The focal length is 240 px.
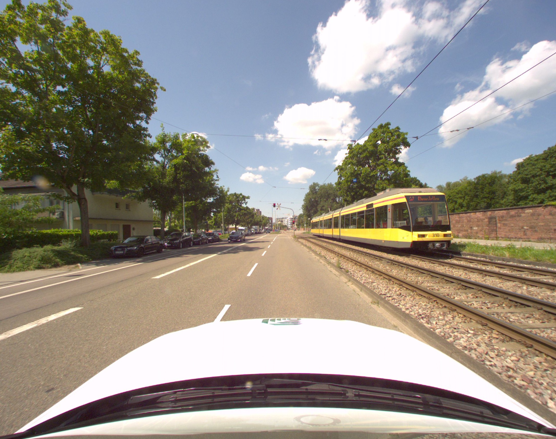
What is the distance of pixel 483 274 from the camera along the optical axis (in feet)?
23.9

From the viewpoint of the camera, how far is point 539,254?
8.53 m

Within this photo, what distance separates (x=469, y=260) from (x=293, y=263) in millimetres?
7239

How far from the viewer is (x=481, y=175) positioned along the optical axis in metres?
74.4

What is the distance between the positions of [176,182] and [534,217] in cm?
2933

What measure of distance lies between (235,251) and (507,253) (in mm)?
14525

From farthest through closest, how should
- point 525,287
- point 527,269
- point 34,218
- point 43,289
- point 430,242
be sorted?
1. point 34,218
2. point 430,242
3. point 527,269
4. point 43,289
5. point 525,287

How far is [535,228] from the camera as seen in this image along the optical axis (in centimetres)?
1374

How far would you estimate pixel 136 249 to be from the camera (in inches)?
640

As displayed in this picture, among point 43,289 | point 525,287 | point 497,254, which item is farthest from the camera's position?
point 497,254

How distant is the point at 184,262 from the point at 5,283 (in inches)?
240

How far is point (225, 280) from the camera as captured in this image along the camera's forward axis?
23.5ft

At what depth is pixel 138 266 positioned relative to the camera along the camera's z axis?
10.9 m

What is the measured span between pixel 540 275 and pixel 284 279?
24.7 feet

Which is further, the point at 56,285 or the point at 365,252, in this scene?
the point at 365,252

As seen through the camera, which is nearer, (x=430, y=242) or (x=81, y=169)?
(x=430, y=242)

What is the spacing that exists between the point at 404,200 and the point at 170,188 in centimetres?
2225

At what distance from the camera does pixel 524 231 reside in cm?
1432

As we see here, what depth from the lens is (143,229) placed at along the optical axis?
33770 millimetres

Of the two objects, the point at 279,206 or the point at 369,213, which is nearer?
the point at 369,213

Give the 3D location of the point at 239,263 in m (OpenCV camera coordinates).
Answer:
(-1.75, 1.96, 10.73)

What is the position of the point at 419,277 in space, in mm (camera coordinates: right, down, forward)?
(4329, 1763, 7335)

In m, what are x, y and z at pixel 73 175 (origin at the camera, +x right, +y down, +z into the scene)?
(-14.13, -3.01, 16.71)
